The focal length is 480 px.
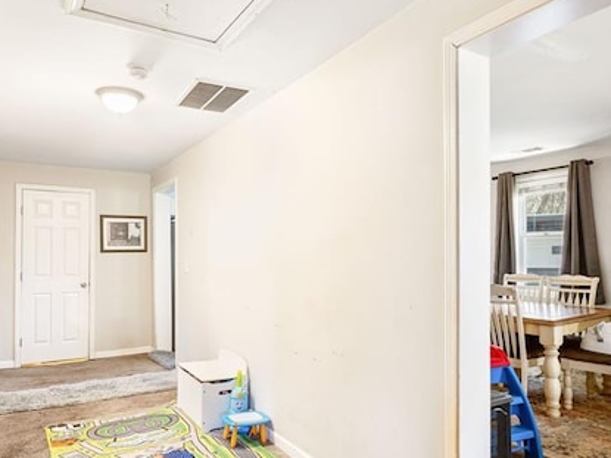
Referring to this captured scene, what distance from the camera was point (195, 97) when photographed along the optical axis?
311cm

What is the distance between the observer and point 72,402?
3761 mm

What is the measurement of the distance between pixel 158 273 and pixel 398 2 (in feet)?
15.4

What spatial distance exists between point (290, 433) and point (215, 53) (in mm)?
2188

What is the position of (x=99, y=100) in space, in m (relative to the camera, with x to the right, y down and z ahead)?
(-1.37, -0.85, 3.20)

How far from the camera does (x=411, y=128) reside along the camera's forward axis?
202cm

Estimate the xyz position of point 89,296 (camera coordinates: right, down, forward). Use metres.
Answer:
(-2.55, 0.80, 5.53)

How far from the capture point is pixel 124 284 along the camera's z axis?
18.9 feet

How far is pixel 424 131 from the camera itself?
1.95 meters

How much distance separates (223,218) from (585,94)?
2777 millimetres

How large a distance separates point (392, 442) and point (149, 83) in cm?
238

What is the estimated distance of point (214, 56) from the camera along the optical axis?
2.52 m

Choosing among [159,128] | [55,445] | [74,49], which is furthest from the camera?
[159,128]

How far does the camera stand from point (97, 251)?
5.63 metres

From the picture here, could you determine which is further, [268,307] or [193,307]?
[193,307]

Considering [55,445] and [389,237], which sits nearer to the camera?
[389,237]

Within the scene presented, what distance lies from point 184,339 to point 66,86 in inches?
102

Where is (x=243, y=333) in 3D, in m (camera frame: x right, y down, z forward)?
(-0.46, 0.77, 3.46)

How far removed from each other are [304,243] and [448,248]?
1.09 meters

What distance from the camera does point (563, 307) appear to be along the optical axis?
154 inches

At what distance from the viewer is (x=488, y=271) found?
1834mm

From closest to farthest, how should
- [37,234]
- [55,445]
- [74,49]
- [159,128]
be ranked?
[74,49] → [55,445] → [159,128] → [37,234]

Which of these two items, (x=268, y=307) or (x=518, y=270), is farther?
(x=518, y=270)
